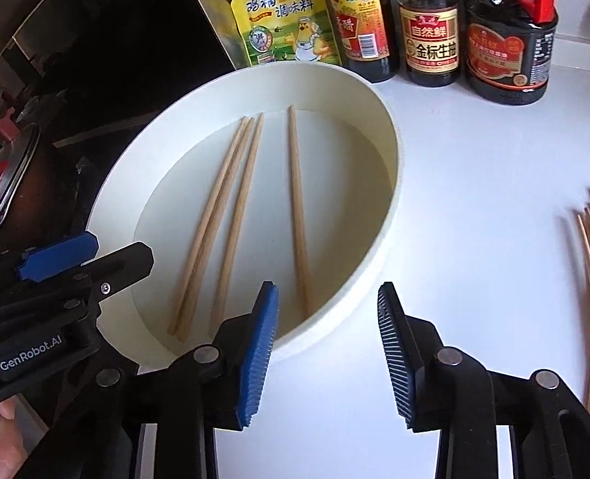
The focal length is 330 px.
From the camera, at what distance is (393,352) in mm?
88

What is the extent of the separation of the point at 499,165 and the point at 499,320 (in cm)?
14.1

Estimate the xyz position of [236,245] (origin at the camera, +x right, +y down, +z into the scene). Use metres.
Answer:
(-0.049, 0.005, 0.275)

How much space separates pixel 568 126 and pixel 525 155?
77mm

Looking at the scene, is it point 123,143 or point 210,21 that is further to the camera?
point 123,143

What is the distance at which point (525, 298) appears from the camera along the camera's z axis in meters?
0.196

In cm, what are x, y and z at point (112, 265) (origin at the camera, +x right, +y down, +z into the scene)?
(-8.8, 1.4, 14.3)

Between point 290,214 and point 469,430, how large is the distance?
232 mm

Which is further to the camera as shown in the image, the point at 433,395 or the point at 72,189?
the point at 72,189

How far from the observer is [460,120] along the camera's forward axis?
0.949 feet

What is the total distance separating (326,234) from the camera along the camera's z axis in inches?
9.93

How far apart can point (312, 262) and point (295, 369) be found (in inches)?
3.22

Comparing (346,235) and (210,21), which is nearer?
(346,235)

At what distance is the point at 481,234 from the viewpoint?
0.231 meters

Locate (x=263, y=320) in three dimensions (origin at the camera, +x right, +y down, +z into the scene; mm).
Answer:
(-10, 24, 98)

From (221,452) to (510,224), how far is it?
11.55 inches

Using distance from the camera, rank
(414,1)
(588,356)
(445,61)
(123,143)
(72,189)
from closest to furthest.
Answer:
(588,356)
(414,1)
(445,61)
(72,189)
(123,143)

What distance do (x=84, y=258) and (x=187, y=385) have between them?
0.544 feet

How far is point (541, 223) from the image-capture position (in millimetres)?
214

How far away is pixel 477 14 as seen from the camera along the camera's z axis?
0.725 ft

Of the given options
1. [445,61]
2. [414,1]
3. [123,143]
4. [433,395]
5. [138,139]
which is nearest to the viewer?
[433,395]

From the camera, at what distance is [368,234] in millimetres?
239

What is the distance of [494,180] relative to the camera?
247 mm
